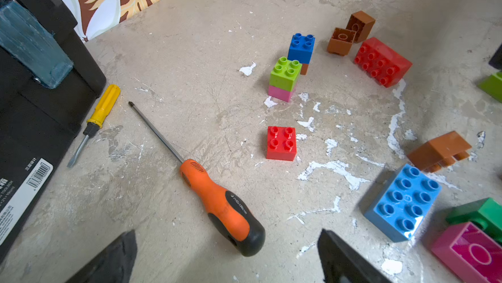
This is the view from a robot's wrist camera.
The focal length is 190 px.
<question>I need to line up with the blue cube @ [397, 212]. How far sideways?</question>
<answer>148 mm to the right</answer>
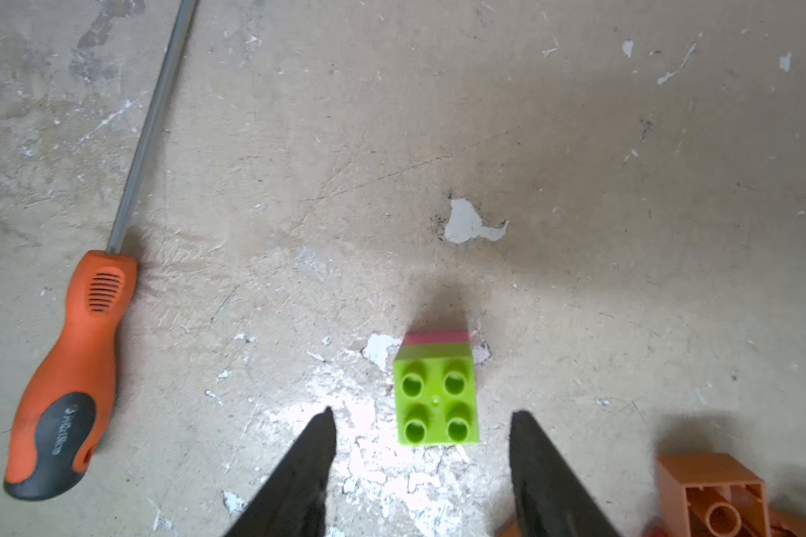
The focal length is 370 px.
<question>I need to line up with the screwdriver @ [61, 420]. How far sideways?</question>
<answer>163 mm to the left</answer>
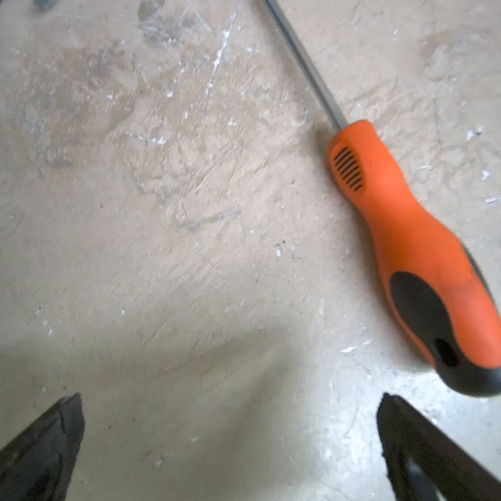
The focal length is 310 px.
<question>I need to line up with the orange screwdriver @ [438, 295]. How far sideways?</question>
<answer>72 mm to the right</answer>
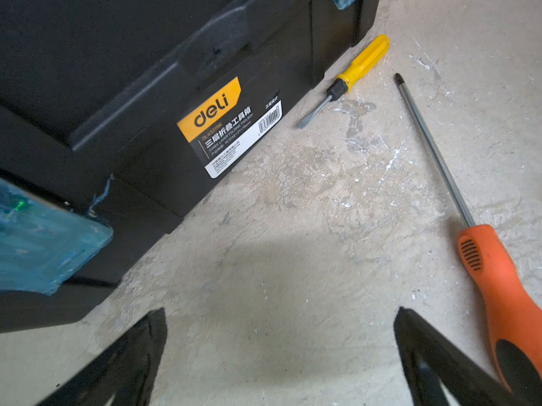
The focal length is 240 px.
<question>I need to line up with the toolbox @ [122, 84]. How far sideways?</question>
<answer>74 mm to the left</answer>
